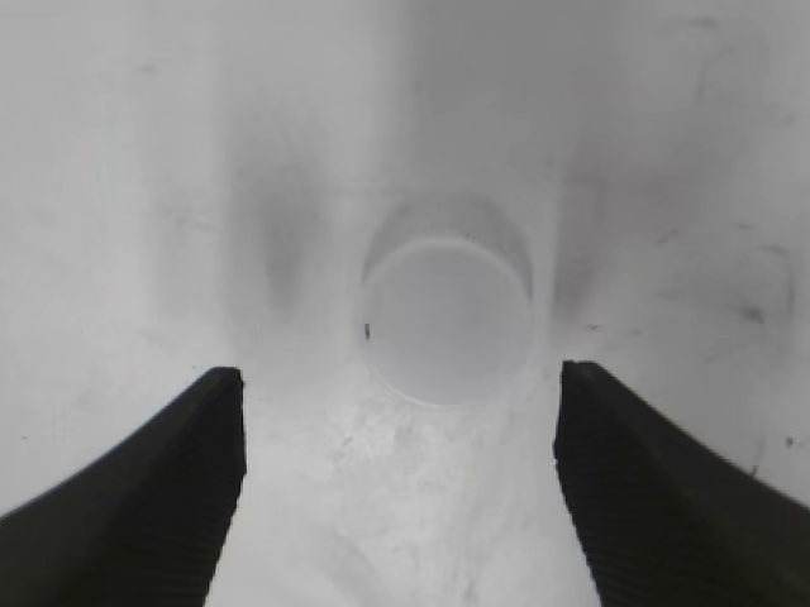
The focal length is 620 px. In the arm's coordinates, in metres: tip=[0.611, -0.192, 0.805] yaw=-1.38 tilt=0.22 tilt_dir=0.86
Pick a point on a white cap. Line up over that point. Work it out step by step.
White cap: pixel (446, 316)
Going straight down, the gripper lands at: (415, 359)
Gap right in the image: about 0.007 m
Gap up in the image: about 0.011 m
Image right, in the arm's axes = (cos(yaw), sin(yaw)) = (cos(-1.38), sin(-1.38)) = (0.190, -0.982)
Image up, in the arm's axes = (-sin(yaw), cos(yaw)) = (0.982, 0.190)
Move = gap right * image right + gap up * image up = 0.007 * (0.190, -0.982) + 0.011 * (0.982, 0.190) = (0.012, -0.005) m
New position = tip + move = (0.611, -0.192) + (0.012, -0.005) = (0.623, -0.197) m
Length of the move = sqrt(0.012^2 + (-0.005)^2) = 0.013 m
Already lined up (within 0.02 m)? 0.013 < 0.02, so yes
